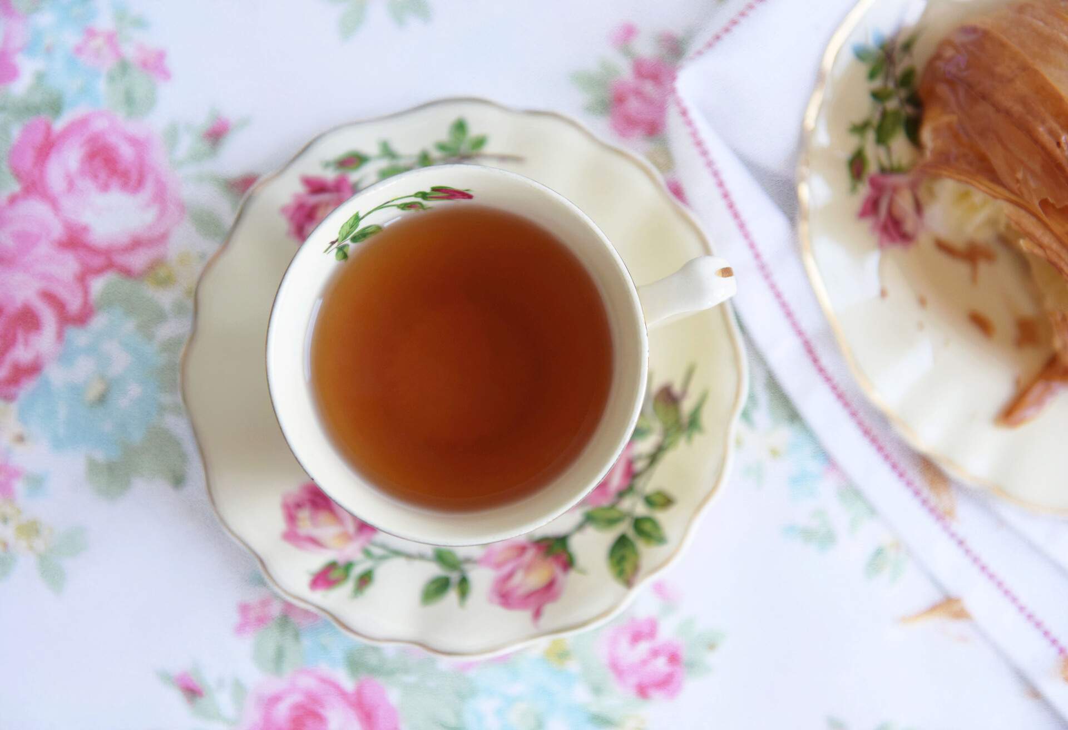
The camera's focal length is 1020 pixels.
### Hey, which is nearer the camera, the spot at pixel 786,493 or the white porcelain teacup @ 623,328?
The white porcelain teacup @ 623,328.

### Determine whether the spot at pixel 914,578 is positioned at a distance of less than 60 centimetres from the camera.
Yep.

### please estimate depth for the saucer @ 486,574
26.3 centimetres.

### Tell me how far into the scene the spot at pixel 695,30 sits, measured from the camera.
29.0 centimetres.

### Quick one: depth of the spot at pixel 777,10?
27.1 centimetres.

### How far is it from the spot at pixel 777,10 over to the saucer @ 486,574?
16.7 centimetres.

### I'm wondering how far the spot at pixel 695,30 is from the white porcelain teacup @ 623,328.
10.1 centimetres.

